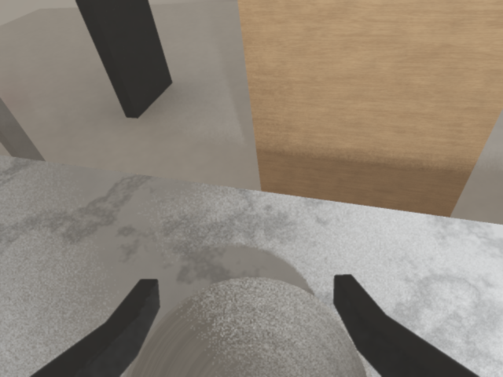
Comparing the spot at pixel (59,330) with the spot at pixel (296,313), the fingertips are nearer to the spot at pixel (296,313).
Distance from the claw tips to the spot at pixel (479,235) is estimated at 275 mm.
